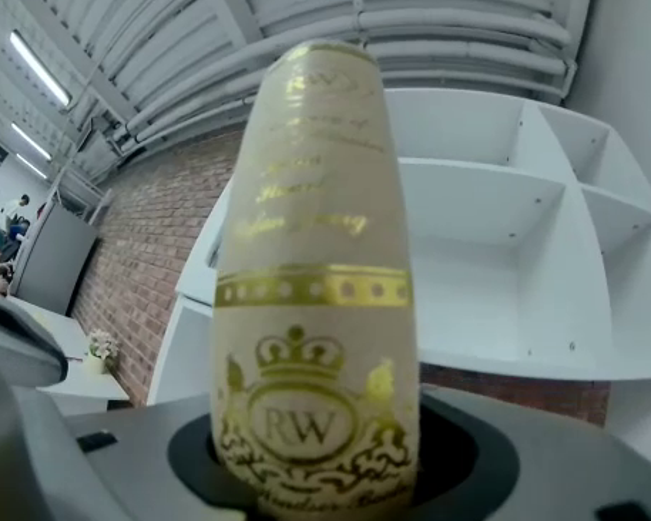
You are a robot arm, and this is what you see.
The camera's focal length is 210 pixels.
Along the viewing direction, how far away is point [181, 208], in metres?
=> Roughly 1.131 m.
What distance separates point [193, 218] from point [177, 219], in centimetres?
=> The distance is about 15.1 cm.
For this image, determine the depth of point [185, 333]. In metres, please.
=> It's 0.377 m away.
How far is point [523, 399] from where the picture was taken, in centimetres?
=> The depth is 34.7 cm.
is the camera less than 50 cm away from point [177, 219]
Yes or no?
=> No
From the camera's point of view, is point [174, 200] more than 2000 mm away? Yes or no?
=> No
